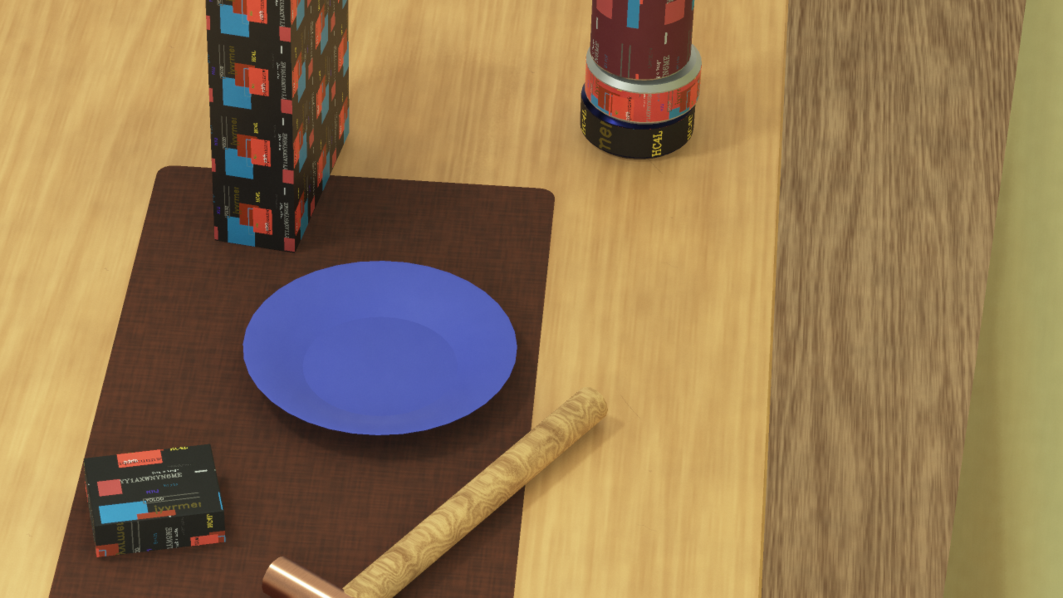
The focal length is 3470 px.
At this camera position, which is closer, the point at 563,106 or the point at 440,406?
the point at 440,406

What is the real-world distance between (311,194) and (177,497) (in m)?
0.341

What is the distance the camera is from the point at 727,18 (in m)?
2.709

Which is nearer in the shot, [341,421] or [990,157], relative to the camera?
[341,421]

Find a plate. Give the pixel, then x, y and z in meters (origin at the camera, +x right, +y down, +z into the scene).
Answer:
(379, 347), at (-0.104, 0.033, 2.375)

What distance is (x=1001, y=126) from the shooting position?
4.234 meters

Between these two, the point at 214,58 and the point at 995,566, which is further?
the point at 995,566

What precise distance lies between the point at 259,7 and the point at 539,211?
0.945 ft

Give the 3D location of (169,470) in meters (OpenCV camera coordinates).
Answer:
(-0.233, 0.111, 2.234)

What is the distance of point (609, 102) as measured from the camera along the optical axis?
252.9 cm

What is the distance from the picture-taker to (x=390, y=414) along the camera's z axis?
2.320 metres

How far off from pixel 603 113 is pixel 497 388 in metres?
0.311

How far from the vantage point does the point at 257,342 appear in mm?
2353

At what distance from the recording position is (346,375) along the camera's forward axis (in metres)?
2.351

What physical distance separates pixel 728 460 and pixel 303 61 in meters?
0.407

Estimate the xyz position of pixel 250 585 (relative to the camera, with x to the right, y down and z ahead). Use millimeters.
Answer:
(-178, 182, 2193)

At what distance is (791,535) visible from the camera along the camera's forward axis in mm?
3648

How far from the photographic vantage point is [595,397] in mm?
2309
